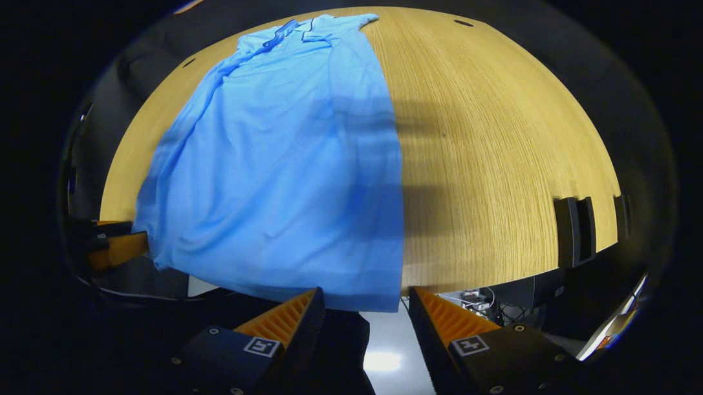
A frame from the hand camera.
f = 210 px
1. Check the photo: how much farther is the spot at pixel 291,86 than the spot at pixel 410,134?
35 mm.
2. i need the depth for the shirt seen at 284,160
154 mm.
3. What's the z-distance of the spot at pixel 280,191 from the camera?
146 mm.
